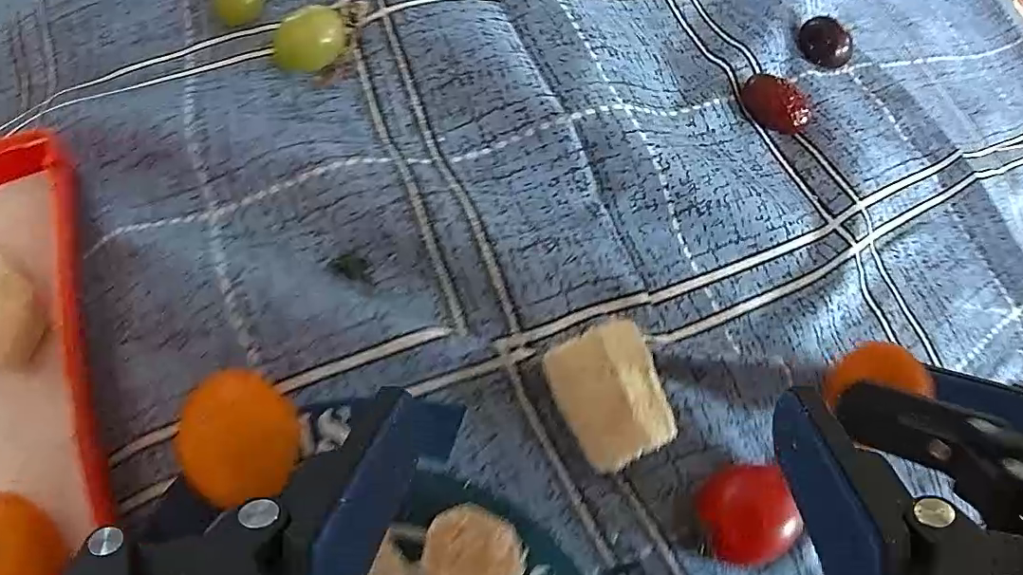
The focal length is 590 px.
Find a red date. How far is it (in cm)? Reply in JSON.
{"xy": [777, 103], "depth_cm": 23.9}
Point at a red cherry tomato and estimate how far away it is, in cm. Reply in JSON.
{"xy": [749, 514], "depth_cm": 14.6}
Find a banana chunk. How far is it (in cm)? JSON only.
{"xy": [611, 405], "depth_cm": 15.2}
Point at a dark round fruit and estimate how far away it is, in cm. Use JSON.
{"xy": [825, 42], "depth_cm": 26.8}
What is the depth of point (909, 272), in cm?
23.3
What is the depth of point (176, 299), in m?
0.144
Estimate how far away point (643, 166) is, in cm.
20.5
